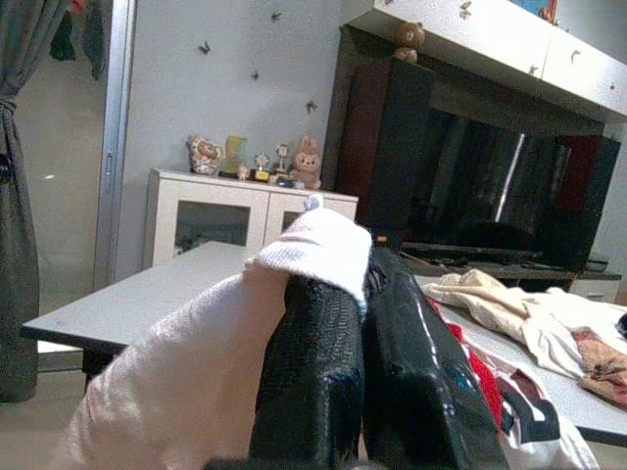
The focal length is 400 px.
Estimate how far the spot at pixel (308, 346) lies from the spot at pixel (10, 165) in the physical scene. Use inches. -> Just about 63.9 inches.
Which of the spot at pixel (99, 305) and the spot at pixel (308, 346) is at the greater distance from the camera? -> The spot at pixel (99, 305) is further.
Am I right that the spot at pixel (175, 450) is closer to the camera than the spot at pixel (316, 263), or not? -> no
